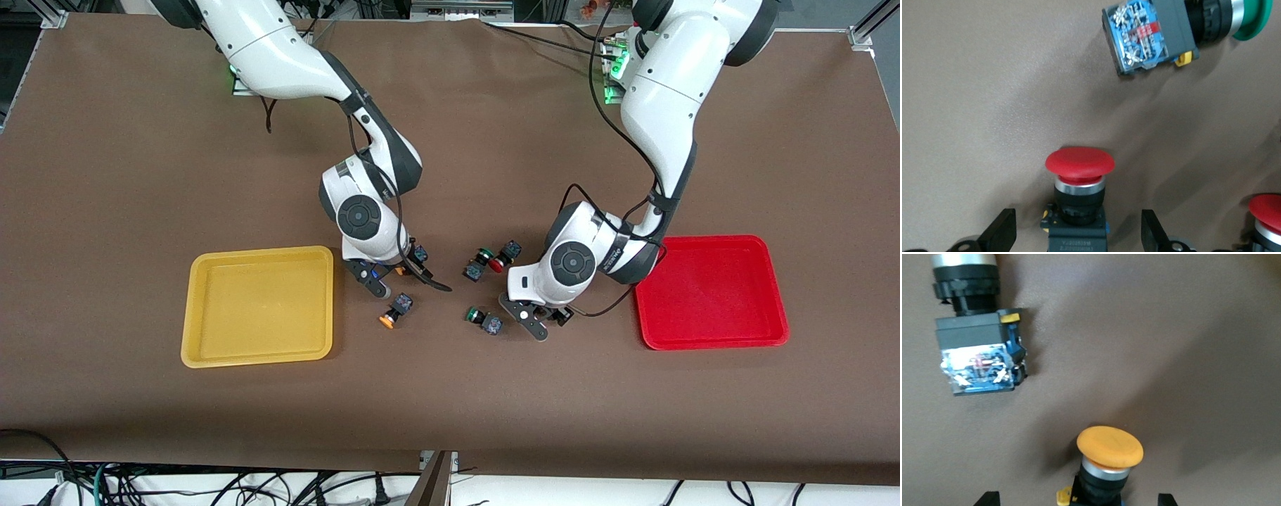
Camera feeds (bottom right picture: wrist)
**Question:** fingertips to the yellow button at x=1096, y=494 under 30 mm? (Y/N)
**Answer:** Y.

